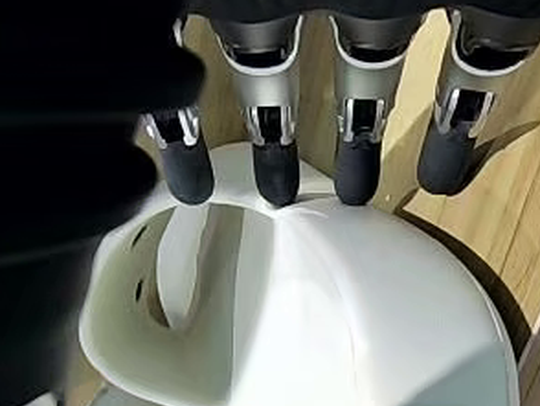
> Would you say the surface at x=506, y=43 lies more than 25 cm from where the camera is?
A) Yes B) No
B) No
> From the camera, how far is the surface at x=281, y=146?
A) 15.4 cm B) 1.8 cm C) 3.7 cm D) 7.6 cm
A) 15.4 cm
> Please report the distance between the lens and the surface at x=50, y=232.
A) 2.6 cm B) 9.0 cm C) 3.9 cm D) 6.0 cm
D) 6.0 cm
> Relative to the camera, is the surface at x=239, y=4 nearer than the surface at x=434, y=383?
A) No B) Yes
B) Yes
